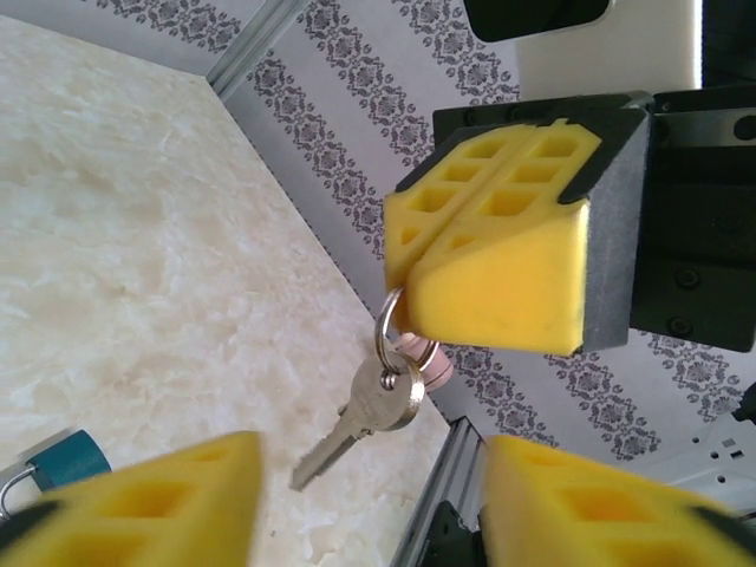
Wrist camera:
To line the gripper up with the silver key at 354,425, it should move 0.4cm to the left and 0.0cm up.
The along-axis distance from the fingertips to the silver key at 354,425 works out to 0.9cm.
